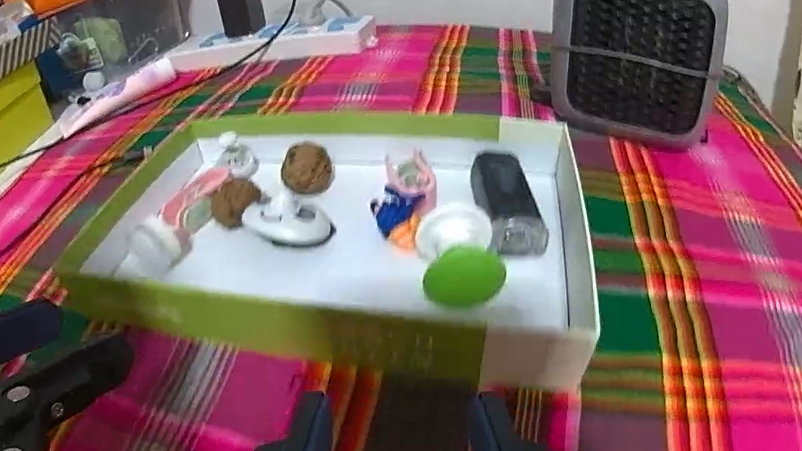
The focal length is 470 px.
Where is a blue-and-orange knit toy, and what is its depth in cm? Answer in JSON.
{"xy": [397, 219], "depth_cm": 21.5}
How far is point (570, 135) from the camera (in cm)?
29.0
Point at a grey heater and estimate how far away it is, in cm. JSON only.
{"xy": [640, 25], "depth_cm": 22.2}
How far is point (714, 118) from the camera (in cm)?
32.4
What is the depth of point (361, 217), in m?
0.242
